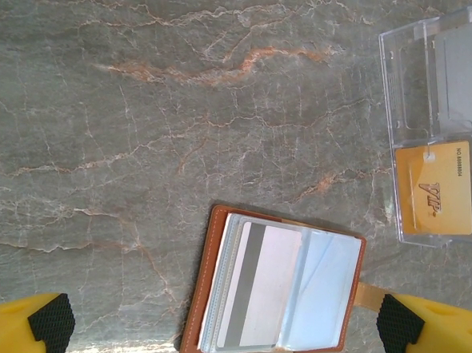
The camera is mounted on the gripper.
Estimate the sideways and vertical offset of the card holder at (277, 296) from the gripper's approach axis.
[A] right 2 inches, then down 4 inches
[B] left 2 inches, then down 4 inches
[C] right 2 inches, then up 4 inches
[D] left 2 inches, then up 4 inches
[A]

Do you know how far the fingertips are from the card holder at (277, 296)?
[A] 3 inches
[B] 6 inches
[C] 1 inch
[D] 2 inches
[B]

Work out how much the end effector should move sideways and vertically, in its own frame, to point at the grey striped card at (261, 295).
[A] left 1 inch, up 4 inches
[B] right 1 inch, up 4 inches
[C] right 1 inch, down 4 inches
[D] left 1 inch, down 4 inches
[C]

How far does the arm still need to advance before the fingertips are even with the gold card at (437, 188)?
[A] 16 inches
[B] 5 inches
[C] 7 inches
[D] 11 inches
[C]

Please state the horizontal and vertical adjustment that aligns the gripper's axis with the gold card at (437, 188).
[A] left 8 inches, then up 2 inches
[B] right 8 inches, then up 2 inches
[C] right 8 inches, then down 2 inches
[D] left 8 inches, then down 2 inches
[C]

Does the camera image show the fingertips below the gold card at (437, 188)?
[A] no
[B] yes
[B]

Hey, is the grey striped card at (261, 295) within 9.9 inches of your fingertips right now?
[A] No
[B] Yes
[B]

